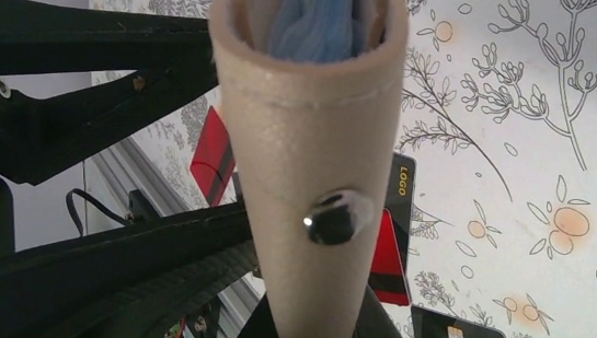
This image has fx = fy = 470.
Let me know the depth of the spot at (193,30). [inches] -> Somewhere near 4.0 in.
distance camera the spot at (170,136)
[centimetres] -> Roughly 46.5 cm.
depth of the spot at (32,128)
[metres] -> 0.125 m.
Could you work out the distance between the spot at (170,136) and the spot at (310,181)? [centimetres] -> Somewhere around 44.3 cm.
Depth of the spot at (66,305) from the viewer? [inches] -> Roughly 2.8 in.
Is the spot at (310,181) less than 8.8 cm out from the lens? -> Yes
